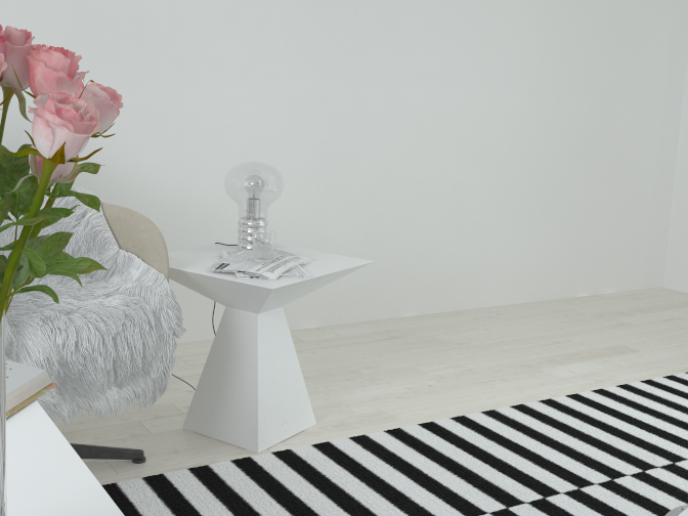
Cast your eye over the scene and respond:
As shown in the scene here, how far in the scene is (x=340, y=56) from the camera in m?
3.73

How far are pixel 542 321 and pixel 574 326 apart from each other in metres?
0.15

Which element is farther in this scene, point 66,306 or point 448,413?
point 448,413

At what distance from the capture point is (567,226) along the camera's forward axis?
463cm

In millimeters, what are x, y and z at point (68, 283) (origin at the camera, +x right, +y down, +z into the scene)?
(-735, 67, 2407)

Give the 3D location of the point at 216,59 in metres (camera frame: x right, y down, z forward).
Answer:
(-0.49, -0.76, 3.45)

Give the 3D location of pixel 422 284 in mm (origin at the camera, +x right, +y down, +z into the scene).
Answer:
(360, 119, 4194)

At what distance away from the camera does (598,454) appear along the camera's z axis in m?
2.72

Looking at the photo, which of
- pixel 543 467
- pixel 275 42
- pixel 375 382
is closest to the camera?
pixel 543 467

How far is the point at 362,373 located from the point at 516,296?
144cm

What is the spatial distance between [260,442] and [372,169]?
1.65m

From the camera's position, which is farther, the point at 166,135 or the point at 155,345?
the point at 166,135

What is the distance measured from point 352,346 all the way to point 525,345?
0.74 m

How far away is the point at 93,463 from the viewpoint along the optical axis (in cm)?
247

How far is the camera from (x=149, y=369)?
7.60 ft

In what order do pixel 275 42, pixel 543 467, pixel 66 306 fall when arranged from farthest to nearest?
pixel 275 42
pixel 543 467
pixel 66 306

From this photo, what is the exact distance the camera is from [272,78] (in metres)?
3.59

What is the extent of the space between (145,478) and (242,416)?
0.35m

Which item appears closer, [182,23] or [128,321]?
[128,321]

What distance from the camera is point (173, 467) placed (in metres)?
2.47

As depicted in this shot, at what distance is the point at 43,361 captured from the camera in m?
2.02

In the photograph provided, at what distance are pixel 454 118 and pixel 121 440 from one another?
220 cm

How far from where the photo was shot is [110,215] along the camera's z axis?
252cm
